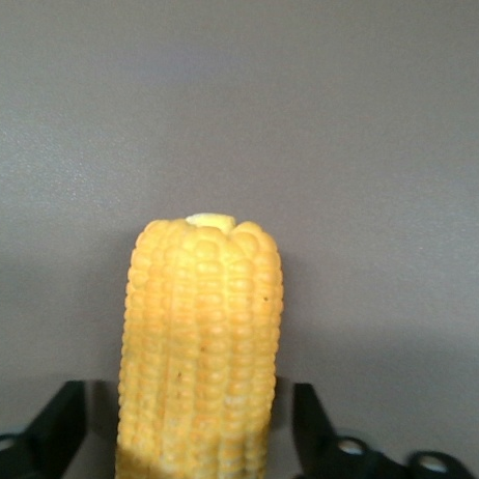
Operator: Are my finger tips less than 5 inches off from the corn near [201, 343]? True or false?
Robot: True.
